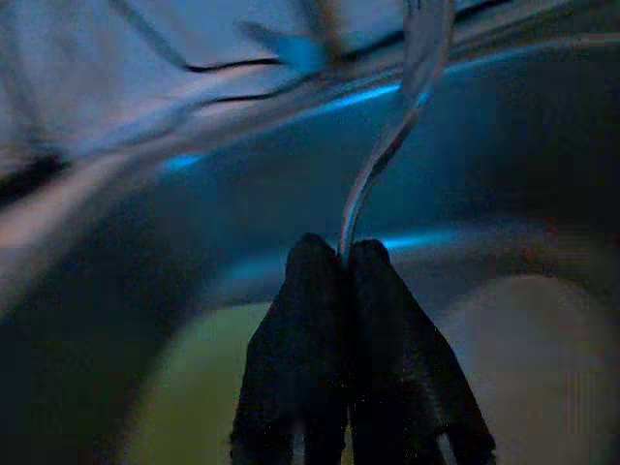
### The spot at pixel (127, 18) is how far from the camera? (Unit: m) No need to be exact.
about 0.40 m

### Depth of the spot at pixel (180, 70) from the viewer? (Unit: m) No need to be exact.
about 0.44 m

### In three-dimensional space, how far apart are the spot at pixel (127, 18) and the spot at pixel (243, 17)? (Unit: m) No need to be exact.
about 0.13 m

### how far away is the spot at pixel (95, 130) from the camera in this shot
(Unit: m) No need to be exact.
about 0.51 m

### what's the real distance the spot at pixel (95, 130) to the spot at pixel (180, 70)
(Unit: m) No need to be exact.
about 0.16 m

